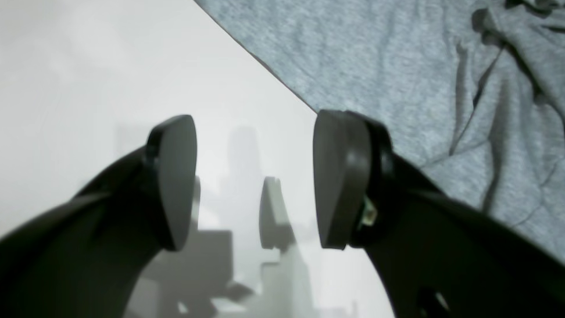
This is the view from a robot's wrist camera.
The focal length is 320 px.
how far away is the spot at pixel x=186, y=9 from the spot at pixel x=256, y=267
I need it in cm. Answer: roughly 19.7 centimeters
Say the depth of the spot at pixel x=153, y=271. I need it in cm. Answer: roughly 21.4 centimeters
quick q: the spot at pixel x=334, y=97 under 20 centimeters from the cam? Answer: no
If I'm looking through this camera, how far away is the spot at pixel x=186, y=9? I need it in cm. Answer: roughly 22.9 centimeters
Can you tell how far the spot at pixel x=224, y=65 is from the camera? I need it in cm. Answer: roughly 23.2 centimeters
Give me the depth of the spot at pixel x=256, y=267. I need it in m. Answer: roughly 0.228 meters
